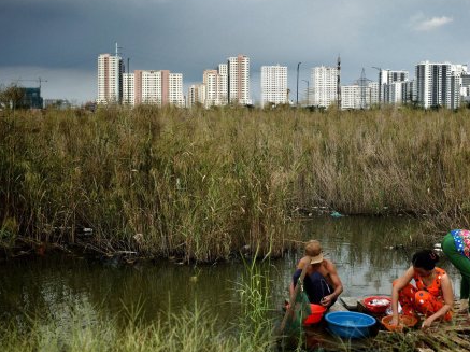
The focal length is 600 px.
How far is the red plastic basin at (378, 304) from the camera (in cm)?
557.4
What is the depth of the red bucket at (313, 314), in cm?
530.1
